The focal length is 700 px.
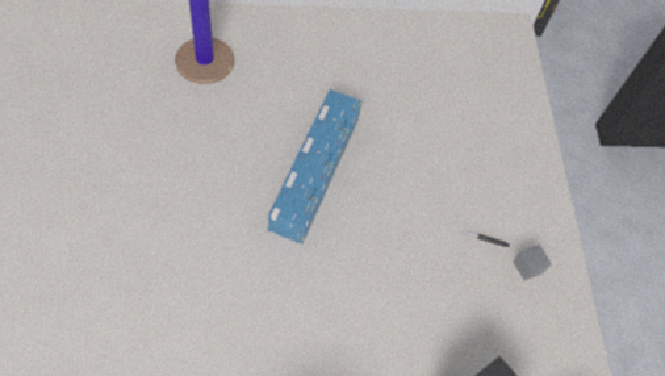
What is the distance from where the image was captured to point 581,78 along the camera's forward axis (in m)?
1.955

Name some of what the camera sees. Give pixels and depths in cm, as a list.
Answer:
- cube [531,262]: 77.8 cm
- box [314,167]: 79.7 cm

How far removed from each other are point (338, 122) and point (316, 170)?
0.073 metres

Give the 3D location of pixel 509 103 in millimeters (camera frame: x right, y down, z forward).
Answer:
(230, -110, 925)

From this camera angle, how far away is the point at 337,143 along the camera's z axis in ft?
2.679

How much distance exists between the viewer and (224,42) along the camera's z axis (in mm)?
923

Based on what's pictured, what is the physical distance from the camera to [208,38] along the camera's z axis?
0.865 metres

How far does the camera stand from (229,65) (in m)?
0.905

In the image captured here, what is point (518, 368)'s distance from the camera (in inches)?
29.16

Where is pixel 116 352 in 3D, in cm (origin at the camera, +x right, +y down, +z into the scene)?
(-22.4, 17.0, 70.7)

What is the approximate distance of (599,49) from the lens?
201.7 centimetres

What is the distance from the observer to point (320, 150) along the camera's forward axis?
810mm
